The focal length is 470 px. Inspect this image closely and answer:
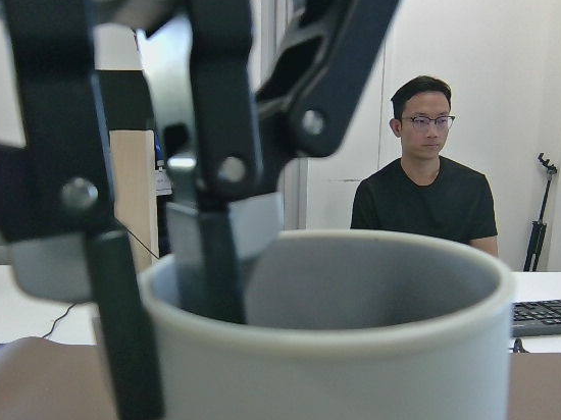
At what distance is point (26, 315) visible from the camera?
1015 millimetres

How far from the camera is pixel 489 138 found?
251.5 cm

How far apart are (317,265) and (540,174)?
2.757 meters

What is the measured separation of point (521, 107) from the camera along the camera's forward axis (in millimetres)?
2492

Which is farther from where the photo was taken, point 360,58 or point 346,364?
point 360,58

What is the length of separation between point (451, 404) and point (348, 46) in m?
0.080

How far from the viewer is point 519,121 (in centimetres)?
250.4

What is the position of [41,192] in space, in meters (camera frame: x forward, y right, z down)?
(0.085, -0.044, -0.003)

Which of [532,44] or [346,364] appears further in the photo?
[532,44]

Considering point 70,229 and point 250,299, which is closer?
point 70,229

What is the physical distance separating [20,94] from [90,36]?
16mm

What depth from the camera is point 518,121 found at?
2.504m

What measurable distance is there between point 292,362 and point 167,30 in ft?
0.240

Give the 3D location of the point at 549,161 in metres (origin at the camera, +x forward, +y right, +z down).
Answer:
(2.487, 1.390, -0.251)

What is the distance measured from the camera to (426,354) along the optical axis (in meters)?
0.092

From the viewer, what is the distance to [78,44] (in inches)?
3.23

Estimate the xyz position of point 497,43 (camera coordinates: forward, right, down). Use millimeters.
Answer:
(2432, 1097, -845)

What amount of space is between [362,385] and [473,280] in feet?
0.207

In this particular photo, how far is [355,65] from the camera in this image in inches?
4.35

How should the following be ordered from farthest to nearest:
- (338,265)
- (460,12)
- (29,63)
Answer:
(460,12) → (338,265) → (29,63)

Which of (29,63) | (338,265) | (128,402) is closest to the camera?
(29,63)

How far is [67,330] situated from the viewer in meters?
0.944

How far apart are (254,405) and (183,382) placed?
0.056 feet
